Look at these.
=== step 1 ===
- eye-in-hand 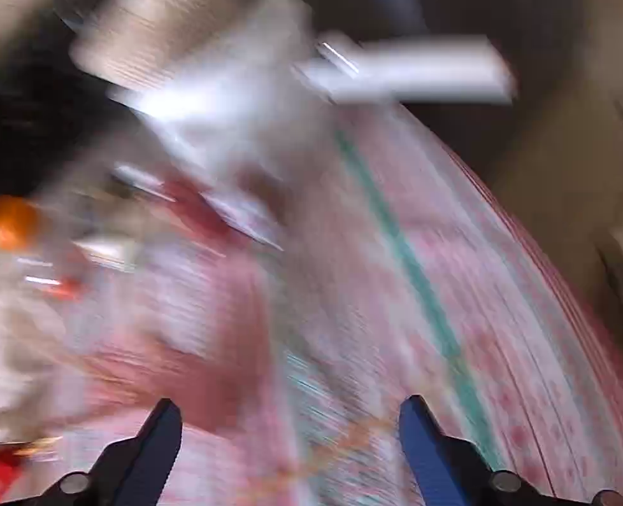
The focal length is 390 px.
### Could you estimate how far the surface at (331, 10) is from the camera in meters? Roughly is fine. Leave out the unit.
0.53

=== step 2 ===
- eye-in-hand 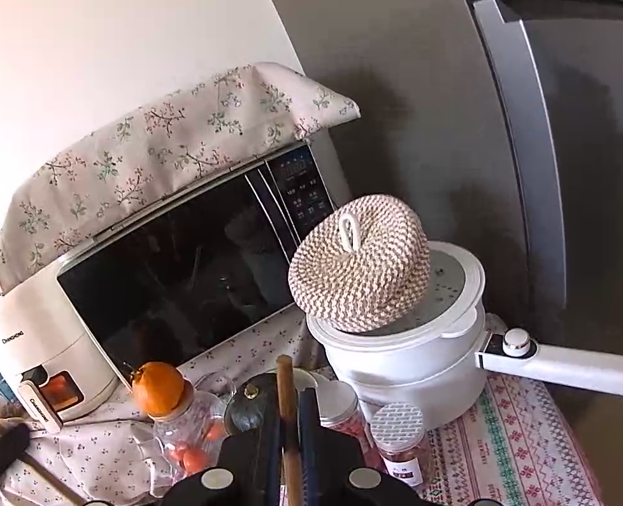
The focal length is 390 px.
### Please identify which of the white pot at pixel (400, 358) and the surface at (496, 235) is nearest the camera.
white pot at pixel (400, 358)

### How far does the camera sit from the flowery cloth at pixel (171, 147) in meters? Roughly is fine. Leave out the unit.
0.53

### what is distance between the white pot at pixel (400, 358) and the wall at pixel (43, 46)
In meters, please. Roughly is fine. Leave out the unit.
0.97

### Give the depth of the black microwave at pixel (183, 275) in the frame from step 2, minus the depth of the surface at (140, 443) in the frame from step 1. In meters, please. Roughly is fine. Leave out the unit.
0.51

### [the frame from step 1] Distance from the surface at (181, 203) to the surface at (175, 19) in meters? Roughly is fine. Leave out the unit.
0.20

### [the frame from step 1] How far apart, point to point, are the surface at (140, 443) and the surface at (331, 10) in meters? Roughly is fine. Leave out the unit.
0.62

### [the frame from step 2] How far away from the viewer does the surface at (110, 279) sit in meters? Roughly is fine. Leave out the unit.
0.54

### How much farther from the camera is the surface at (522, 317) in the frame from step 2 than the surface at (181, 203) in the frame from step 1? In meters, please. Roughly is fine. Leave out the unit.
0.19

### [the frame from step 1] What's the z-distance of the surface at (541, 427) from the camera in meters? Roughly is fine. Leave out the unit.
0.22

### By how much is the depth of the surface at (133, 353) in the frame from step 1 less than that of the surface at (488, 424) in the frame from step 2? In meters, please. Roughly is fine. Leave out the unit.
0.16

